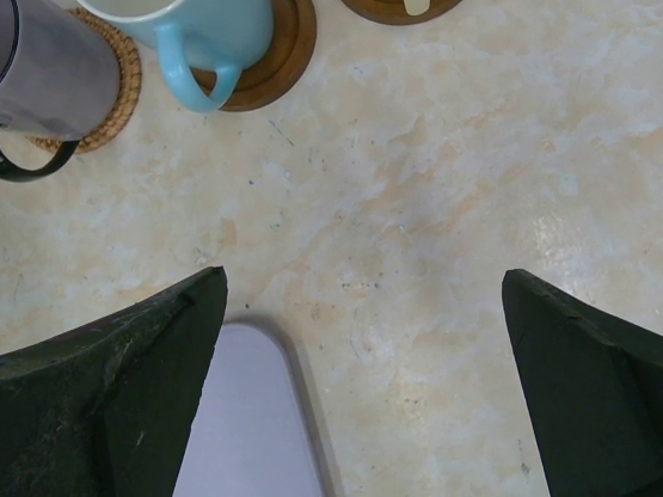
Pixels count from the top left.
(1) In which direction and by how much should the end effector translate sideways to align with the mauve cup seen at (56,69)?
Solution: left by 17.9 cm
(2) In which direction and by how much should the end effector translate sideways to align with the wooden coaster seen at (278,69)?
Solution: left by 5.9 cm
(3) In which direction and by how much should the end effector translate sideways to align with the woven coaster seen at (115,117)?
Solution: left by 17.9 cm
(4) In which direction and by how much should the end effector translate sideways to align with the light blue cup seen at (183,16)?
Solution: left by 8.5 cm
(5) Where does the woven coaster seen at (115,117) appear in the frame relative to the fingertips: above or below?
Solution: above
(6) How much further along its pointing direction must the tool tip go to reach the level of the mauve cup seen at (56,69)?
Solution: about 15.4 cm
